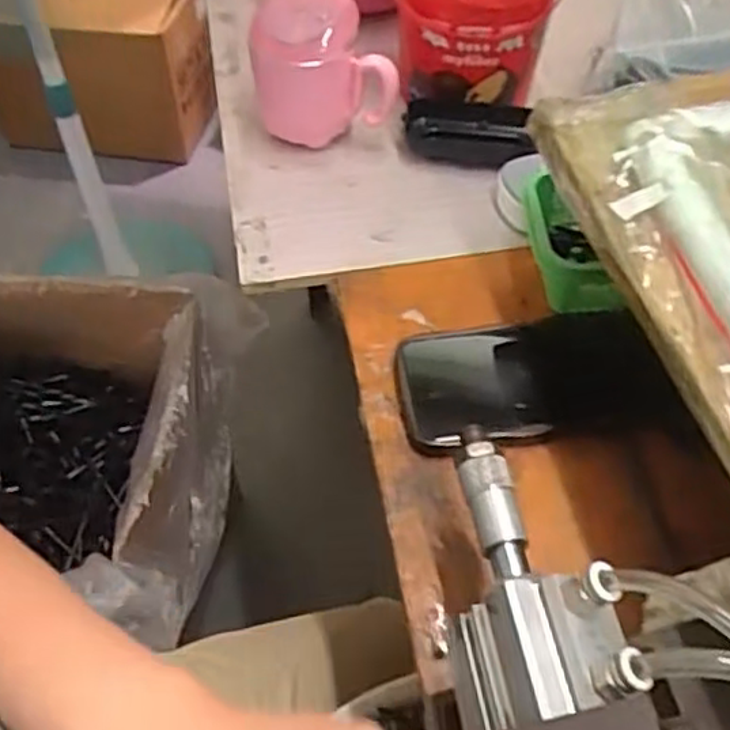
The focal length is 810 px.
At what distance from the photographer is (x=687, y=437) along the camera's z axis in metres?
0.448

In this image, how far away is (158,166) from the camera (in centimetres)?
169.5

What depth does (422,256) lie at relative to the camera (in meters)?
0.553

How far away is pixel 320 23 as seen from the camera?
54.9cm

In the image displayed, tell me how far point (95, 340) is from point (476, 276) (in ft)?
1.901

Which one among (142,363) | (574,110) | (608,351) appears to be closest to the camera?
(574,110)

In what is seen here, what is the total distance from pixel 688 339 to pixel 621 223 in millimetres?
71

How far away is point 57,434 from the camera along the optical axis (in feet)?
3.184

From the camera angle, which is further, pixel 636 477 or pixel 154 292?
pixel 154 292

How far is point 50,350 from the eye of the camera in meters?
0.989

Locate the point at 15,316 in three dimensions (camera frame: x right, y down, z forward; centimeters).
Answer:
(-40.5, -5.8, 93.9)

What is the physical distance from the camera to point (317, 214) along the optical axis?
0.582 meters

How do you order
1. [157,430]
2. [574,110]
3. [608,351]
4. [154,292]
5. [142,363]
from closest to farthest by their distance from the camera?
[574,110] → [608,351] → [157,430] → [154,292] → [142,363]

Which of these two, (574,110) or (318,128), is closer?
(574,110)

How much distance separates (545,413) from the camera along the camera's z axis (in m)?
0.466

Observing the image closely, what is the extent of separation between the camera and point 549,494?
1.514ft

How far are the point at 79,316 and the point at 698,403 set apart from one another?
760 millimetres

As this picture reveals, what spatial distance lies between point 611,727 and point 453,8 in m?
0.453

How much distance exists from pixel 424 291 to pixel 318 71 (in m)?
0.175

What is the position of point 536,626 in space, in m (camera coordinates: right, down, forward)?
(0.064, 0.097, 0.312)

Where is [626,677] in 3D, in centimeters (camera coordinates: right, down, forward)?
(9.1, 10.8, 29.1)

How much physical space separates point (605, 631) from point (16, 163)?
1.736 metres

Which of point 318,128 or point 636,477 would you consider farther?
point 318,128
